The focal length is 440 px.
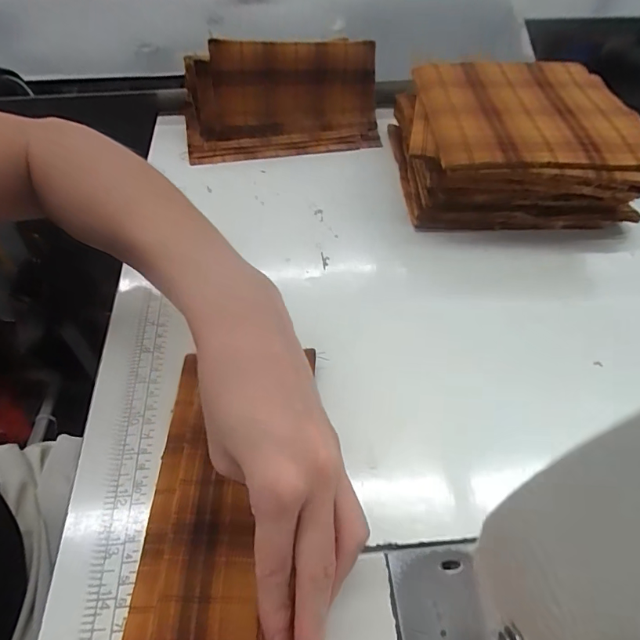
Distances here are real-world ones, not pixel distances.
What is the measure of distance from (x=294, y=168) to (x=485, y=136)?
19.4 cm

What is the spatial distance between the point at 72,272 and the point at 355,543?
0.956 meters

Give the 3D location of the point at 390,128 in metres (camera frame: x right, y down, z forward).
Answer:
(0.082, -0.224, 0.521)

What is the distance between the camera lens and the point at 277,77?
484 millimetres

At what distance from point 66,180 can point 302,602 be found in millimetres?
264

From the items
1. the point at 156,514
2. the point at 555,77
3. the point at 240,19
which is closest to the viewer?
the point at 156,514

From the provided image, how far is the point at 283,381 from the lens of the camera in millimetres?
199

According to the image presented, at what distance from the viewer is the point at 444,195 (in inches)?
15.06

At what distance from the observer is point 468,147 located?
35.7 centimetres

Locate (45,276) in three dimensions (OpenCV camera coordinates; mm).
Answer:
(-596, -95, 938)

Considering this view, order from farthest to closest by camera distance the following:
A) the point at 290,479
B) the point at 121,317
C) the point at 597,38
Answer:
the point at 597,38 > the point at 121,317 > the point at 290,479

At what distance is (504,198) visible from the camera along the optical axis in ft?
1.268

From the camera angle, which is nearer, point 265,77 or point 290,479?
point 290,479

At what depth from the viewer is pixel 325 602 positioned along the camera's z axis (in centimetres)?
19.0

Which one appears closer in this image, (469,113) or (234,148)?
(469,113)

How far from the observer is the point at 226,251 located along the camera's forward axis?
0.240m

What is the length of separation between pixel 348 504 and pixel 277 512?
37 millimetres

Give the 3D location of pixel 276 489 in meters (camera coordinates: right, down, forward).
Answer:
(-0.018, 0.068, 0.175)

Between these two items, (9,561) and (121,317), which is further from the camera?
(9,561)

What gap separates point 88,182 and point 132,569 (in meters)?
0.218

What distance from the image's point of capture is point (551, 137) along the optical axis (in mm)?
378

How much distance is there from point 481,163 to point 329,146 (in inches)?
8.06

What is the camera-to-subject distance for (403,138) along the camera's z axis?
46.5 cm
